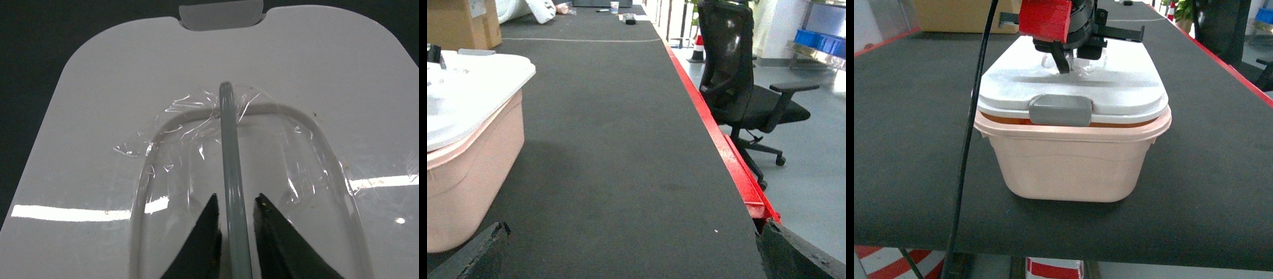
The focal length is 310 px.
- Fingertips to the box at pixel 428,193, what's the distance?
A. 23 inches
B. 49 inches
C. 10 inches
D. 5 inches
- C.
